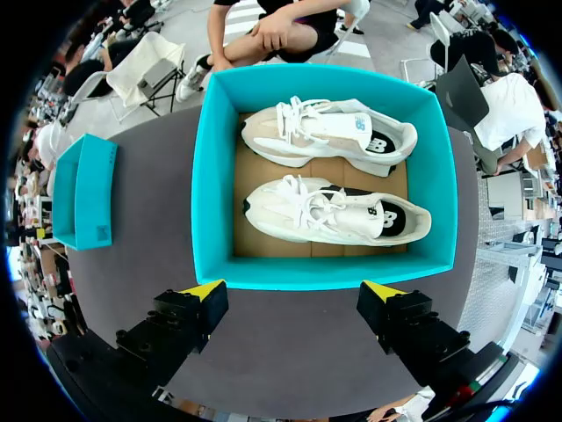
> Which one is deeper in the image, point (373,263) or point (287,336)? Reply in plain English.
Between point (287,336) and point (373,263), the more distant from the lens is point (287,336).
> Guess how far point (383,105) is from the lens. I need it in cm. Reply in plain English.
Along the camera's viewing axis, point (383,105) is 27.3 centimeters out.
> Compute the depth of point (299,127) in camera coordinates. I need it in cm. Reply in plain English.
The picture puts point (299,127) at a depth of 23.8 centimeters.
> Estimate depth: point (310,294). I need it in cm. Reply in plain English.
Point (310,294) is at a depth of 34.2 centimeters.
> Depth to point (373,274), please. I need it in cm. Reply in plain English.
The camera sees point (373,274) at a depth of 22.0 centimeters.
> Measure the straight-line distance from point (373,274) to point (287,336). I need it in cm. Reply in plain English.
Between point (373,274) and point (287,336), the distance is 25.2 centimeters.
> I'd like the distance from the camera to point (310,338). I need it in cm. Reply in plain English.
Point (310,338) is at a depth of 34.4 centimeters.
